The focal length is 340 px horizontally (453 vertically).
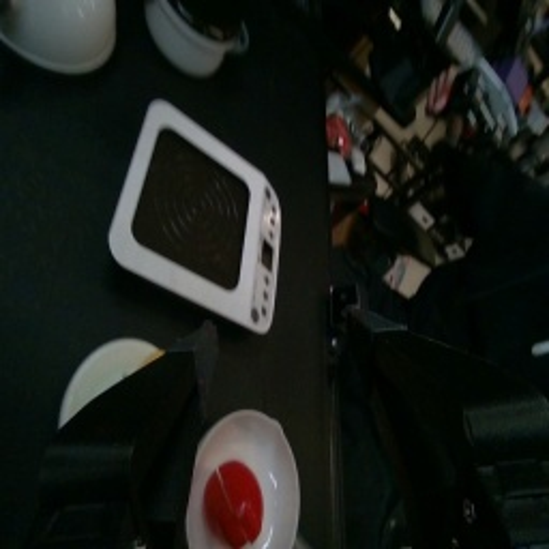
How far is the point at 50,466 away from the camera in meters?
0.069

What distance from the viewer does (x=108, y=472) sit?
0.069m

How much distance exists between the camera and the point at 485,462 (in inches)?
2.80

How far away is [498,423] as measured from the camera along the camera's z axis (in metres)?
0.072

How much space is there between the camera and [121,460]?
69 millimetres

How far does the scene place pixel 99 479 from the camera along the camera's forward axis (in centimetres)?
6.8

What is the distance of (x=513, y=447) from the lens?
0.071 meters

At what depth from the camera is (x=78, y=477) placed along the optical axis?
0.224ft
